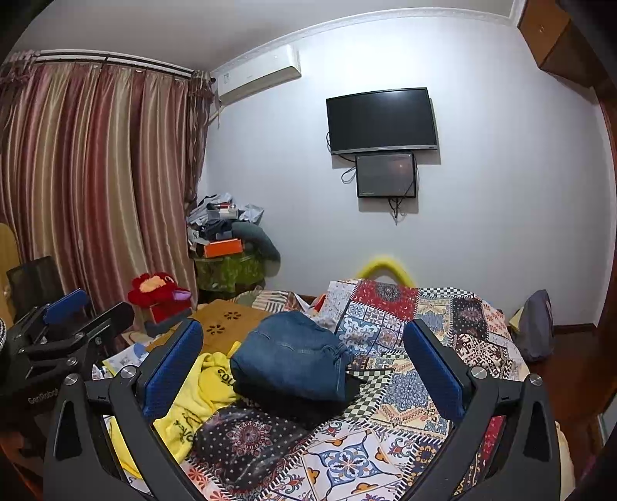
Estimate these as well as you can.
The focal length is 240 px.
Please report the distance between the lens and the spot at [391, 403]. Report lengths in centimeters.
About 41.1 centimeters from the camera.
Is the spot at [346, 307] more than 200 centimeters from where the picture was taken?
no
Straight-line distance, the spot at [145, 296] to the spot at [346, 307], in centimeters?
Around 96.7 centimeters, point to point.
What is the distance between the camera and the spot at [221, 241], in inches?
Close to 63.5 inches.
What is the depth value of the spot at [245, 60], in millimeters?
1616 millimeters.
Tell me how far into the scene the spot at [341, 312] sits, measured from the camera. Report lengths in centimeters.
Roughly 77.5 centimeters from the viewpoint.
